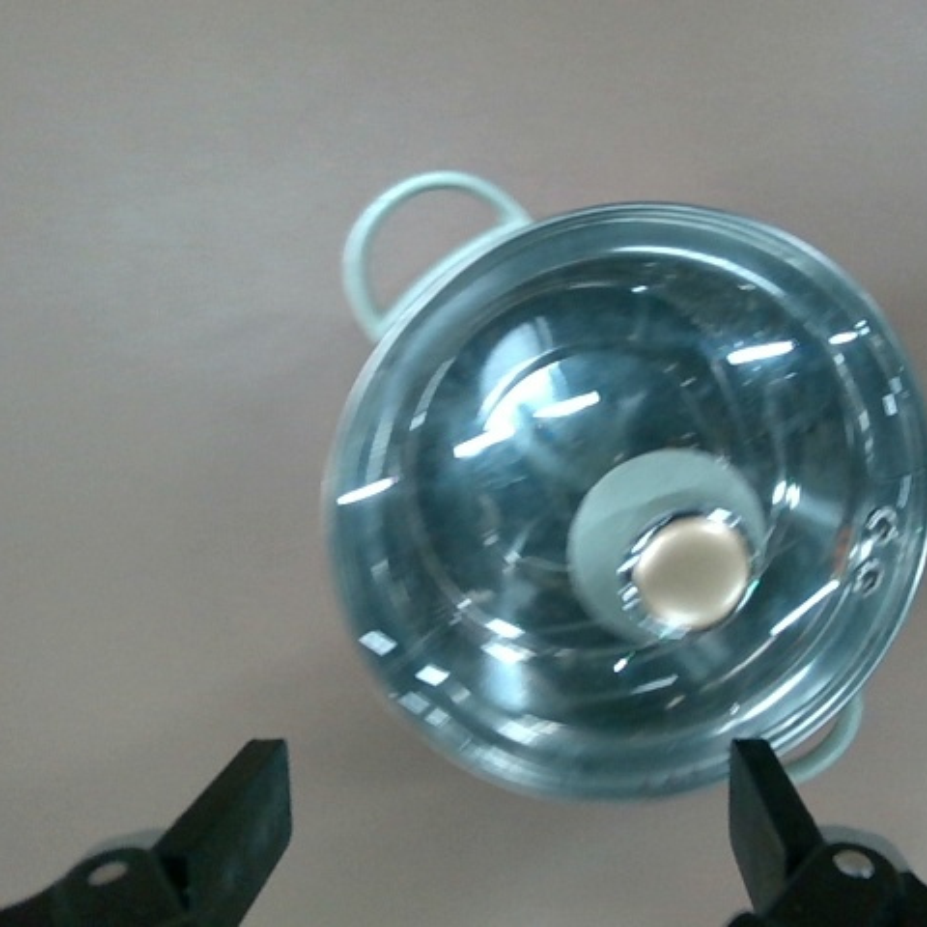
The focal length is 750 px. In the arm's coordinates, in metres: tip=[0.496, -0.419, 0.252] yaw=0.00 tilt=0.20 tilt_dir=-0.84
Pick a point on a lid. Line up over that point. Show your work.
Lid: at (632, 477)
Going straight down, the gripper lands at: (474, 475)
Offset right in the image ≈ 0.048 m
Offset up in the image ≈ 0.038 m
Image right, in the arm's axes = (cos(yaw), sin(yaw)) = (cos(0.00), sin(0.00)) = (1.000, 0.000)
Image up, in the arm's axes = (-sin(yaw), cos(yaw)) = (0.000, 1.000)
Move = offset right × image right + offset up × image up = 0.048 × (1.000, 0.000) + 0.038 × (0.000, 1.000) = (0.048, 0.038) m
Goal = tip + move = (0.496, -0.419) + (0.048, 0.038) = (0.544, -0.381) m
Length of the move = √(0.048² + 0.038²) = 0.061 m
Lined up before moving (within 0.02 m)? 0.061 ≥ 0.02, so no
